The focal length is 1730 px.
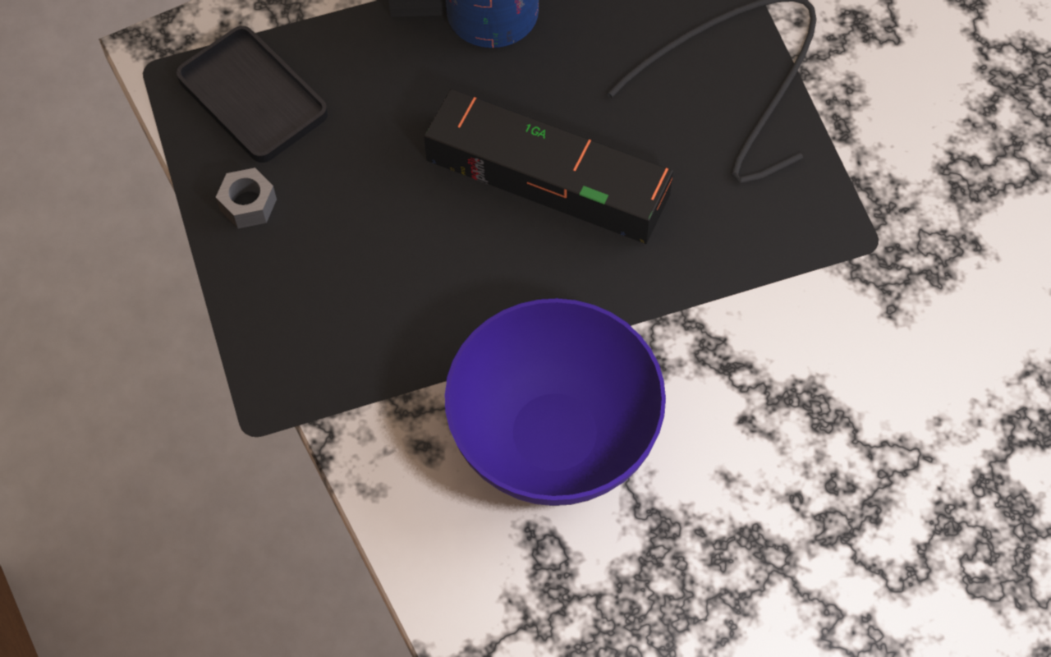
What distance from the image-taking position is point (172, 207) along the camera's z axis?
7.767ft

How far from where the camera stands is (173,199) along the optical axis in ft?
7.786

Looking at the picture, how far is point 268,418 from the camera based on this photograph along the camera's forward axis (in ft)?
4.160

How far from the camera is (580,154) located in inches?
52.15

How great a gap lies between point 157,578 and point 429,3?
3.237 ft

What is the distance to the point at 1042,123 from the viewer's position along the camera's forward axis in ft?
4.519

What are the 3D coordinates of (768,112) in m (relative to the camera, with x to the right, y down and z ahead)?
(0.193, -0.171, 1.378)

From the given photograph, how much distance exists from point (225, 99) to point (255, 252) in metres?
0.143

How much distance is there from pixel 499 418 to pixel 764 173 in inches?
11.52

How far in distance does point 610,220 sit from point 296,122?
26.7 cm

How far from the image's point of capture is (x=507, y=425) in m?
1.258

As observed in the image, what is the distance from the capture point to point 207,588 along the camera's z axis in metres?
2.121

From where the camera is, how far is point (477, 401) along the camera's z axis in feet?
4.094

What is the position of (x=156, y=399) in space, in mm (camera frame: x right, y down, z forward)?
(-476, 92, 2237)

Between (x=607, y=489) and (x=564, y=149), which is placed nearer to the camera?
(x=607, y=489)

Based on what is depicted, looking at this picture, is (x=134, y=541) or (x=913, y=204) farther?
(x=134, y=541)

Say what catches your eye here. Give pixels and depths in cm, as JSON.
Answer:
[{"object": "bowl", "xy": [555, 402], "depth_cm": 126.8}]

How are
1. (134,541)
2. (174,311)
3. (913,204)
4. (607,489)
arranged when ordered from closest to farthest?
(607,489) < (913,204) < (134,541) < (174,311)
